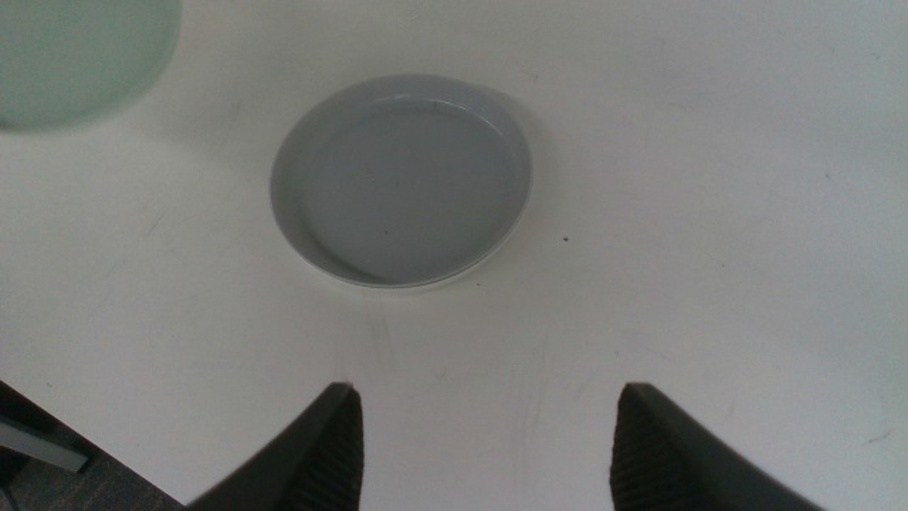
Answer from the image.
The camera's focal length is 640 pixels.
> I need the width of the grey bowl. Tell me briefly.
Looks like 18.3 centimetres.
